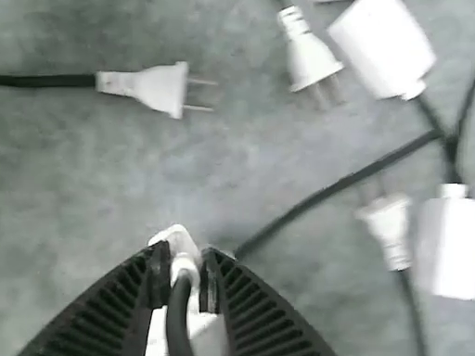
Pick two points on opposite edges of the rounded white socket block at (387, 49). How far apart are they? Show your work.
Actual size ≈ 6.0 cm
Edges: (354, 2), (419, 93)
Size in the image = √((419 − 354)² + (93 − 2)²) = 112 px
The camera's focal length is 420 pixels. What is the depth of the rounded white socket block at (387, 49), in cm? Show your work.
Distance from the camera = focal length × actual size ÷ size in the image = 420 × 6.0 ÷ 112 = 22.5 cm
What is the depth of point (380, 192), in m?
0.227
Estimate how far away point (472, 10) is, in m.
0.243
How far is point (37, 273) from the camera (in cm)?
18.5
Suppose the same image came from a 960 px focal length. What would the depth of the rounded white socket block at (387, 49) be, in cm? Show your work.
Distance from the camera = focal length × actual size ÷ size in the image = 960 × 6.0 ÷ 112 = 51.4 cm
